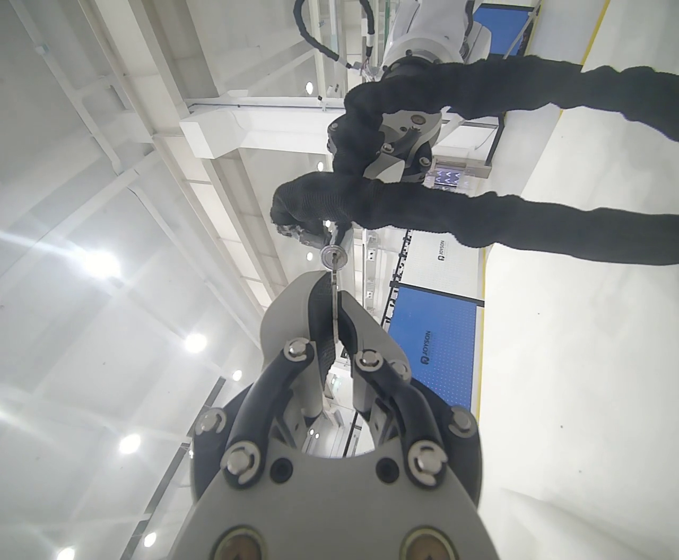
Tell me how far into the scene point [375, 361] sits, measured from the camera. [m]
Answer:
Approximately 0.086 m
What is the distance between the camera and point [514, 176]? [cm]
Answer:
Approximately 293.0 cm
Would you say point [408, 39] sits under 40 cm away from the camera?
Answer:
Yes
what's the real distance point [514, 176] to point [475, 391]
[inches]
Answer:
Approximately 99.6 in
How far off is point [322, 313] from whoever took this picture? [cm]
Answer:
Approximately 11.8 cm
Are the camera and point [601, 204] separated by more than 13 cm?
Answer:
Yes
